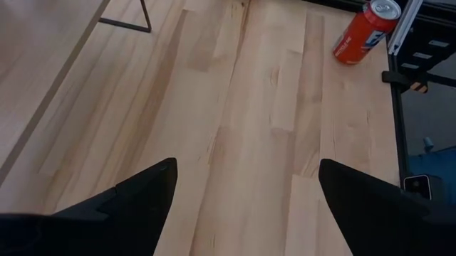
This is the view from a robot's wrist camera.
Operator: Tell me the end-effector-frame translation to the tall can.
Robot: 9.4 inches to the right, 3.8 inches up, 13.4 inches forward.
